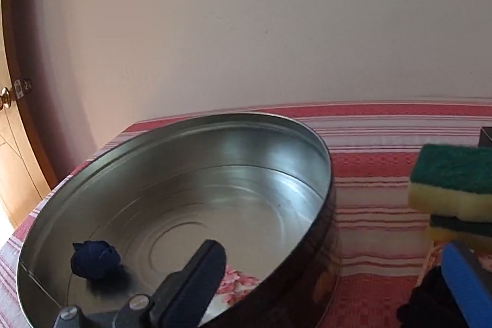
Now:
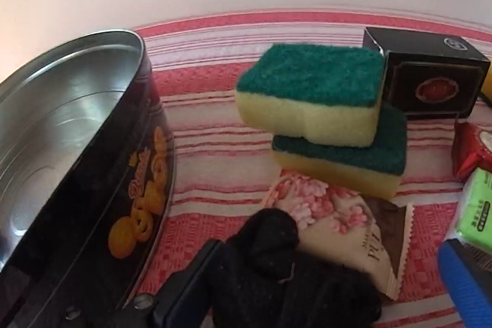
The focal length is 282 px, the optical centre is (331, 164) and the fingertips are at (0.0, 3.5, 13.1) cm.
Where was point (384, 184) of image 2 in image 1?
out of view
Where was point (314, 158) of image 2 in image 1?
[461, 231]
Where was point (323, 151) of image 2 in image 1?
[468, 226]
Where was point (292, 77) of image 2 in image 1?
[451, 173]
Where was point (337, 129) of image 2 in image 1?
[481, 210]
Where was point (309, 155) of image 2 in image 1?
[457, 230]
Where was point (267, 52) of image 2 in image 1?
[420, 150]
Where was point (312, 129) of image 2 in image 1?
[463, 211]
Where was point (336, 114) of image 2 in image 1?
[483, 199]
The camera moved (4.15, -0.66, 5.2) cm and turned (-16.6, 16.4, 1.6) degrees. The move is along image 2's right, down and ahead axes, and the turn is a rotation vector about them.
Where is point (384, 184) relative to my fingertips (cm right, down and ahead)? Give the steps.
Match in image 1: out of view, so can't triangulate
Estimated depth ≈ 13.3 cm
Right of the camera = (x - centre x) · depth / focal length = (384 - 331) · 13.3 / 282 = 2.5 cm
Down from the camera = (y - centre y) · depth / focal length = (184 - 164) · 13.3 / 282 = 0.9 cm
Offset = (right, down, depth) - fingertips = (2.5, 0.9, 13.3) - (0.0, 3.5, 13.1) = (2.5, -2.6, 0.2) cm
Between the fingers? no
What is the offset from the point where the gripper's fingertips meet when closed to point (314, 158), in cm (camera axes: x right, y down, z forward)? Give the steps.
Match in image 1: (461, 231)
Lens distortion: too large to triangulate
Estimated depth ≈ 13.0 cm
Right of the camera = (x - centre x) · depth / focal length = (314 - 331) · 13.0 / 282 = -0.8 cm
Down from the camera = (y - centre y) · depth / focal length = (158 - 164) · 13.0 / 282 = -0.3 cm
Offset = (right, down, depth) - fingertips = (-0.8, -0.3, 13.0) - (0.0, 3.5, 13.1) = (-0.8, -3.8, -0.1) cm
Between the fingers? no
